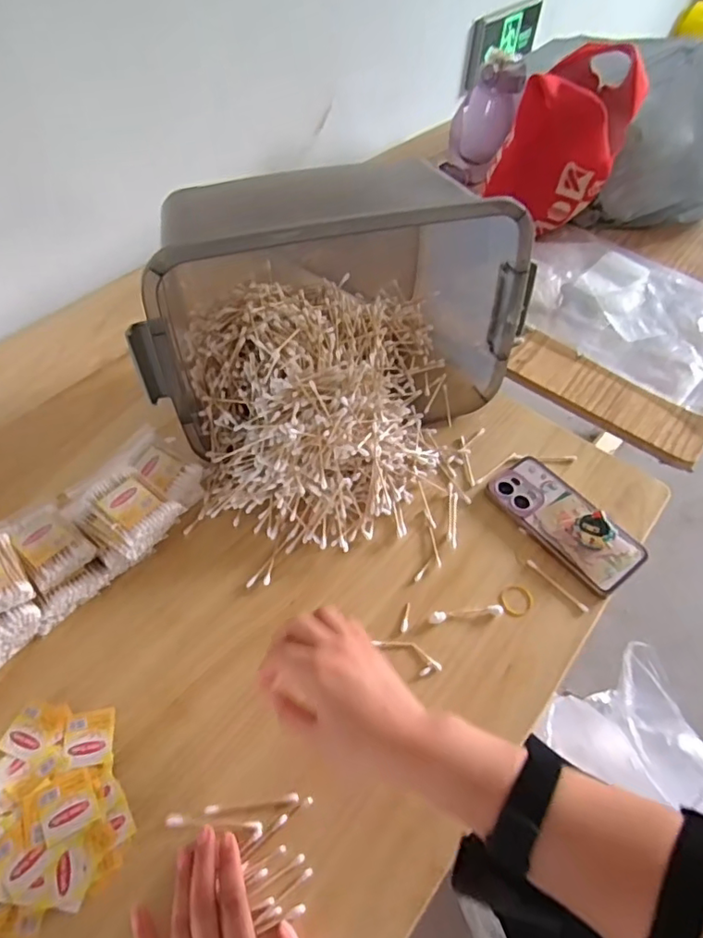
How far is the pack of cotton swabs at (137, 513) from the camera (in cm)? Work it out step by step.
Edges: (100, 555), (159, 495)
Actual size across the line of sight ≈ 8.0 cm
Size in the image = √((159 - 100)² + (555 - 495)²) = 84 px
Focal length ≈ 560 px
Distance from the camera = focal length · actual size / size in the image = 560 · 8.0 / 84 = 53.3 cm
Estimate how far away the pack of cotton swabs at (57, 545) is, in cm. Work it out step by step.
Edges: (29, 512), (69, 580)
Actual size across the line of sight ≈ 7.3 cm
Size in the image = √((69 - 29)² + (580 - 512)²) = 79 px
Distance from the camera = focal length · actual size / size in the image = 560 · 7.3 / 79 = 51.7 cm
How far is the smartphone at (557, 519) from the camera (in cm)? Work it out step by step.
Edges: (501, 468), (627, 579)
Actual size across the line of sight ≈ 17.6 cm
Size in the image = √((627 - 501)² + (579 - 468)²) = 168 px
Distance from the camera = focal length · actual size / size in the image = 560 · 17.6 / 168 = 58.7 cm
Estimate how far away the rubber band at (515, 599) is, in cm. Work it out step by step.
Edges: (498, 601), (533, 601)
Actual size across the line of sight ≈ 3.4 cm
Size in the image = 533 - 498 = 35 px
Distance from the camera = focal length · actual size / size in the image = 560 · 3.4 / 35 = 54.4 cm
